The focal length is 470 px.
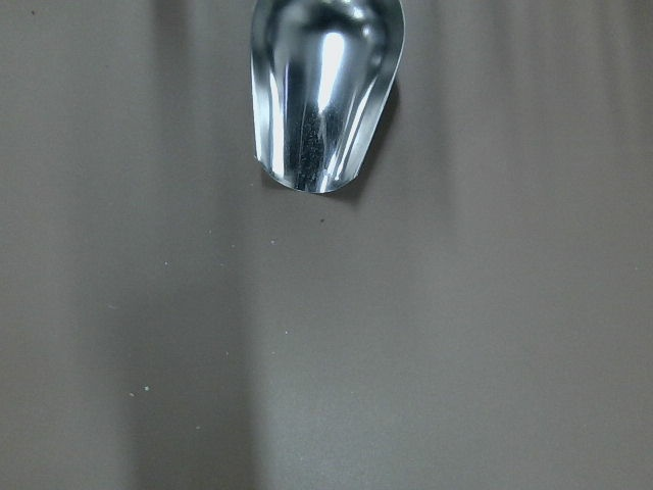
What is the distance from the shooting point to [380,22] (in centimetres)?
30.4

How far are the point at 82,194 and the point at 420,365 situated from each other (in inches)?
10.44

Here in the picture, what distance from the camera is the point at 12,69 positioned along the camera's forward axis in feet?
1.083

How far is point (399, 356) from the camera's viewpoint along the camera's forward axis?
1.084ft

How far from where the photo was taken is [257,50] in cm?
30.0

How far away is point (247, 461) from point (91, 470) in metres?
0.107

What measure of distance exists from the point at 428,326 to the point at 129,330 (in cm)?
20.8

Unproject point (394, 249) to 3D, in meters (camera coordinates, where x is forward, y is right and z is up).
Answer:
(0.332, 0.047, -0.004)

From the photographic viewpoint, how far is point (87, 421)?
325mm

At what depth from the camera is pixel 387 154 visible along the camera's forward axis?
1.096 ft

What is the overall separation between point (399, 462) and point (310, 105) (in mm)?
251

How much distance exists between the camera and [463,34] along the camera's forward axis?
338mm

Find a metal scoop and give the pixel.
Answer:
[324,92]

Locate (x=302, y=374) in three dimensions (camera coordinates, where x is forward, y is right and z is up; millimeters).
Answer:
(329, -18, -91)

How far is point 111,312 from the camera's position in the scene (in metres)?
0.327
